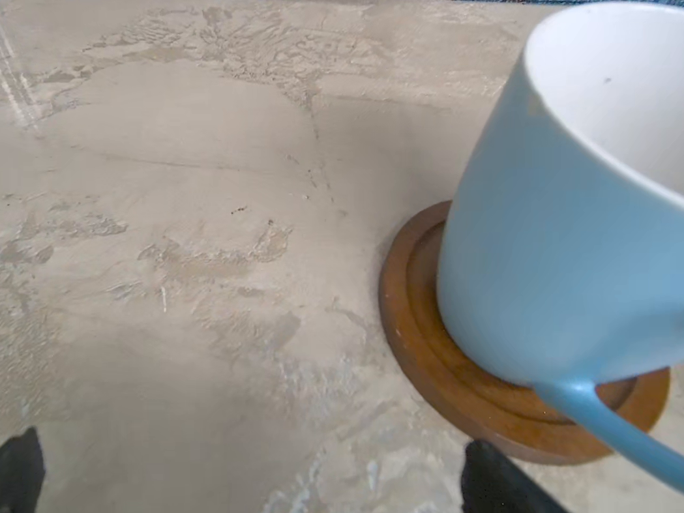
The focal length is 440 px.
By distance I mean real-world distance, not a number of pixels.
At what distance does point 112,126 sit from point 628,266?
0.808ft

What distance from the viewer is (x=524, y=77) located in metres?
0.115

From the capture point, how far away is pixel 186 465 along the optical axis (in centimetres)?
15.6

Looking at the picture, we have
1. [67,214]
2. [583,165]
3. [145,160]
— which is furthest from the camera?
[145,160]

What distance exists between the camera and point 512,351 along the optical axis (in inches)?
6.26

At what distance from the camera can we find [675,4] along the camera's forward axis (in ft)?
1.456

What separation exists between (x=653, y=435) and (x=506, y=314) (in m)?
0.093

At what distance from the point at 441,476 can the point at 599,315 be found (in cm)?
8.3

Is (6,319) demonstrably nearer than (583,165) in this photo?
No

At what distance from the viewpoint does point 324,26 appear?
1.064ft

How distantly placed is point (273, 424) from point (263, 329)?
0.036m

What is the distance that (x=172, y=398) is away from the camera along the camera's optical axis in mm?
166

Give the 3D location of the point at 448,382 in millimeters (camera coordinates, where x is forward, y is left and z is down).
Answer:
(181, -37, 43)

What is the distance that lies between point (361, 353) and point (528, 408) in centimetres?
6.1

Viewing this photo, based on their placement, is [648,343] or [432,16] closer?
[648,343]

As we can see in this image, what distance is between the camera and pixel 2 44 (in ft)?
0.860

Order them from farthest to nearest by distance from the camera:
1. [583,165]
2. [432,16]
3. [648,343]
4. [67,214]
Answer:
[432,16], [67,214], [648,343], [583,165]

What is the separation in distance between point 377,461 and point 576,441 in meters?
0.069

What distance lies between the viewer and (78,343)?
169 mm

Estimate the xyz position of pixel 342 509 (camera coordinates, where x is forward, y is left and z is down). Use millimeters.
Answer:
(161, 3, 80)

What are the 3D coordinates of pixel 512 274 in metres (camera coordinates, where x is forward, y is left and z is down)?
(0.136, -0.045, 0.004)

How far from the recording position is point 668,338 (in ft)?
0.405

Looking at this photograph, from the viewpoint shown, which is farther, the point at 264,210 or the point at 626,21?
the point at 264,210
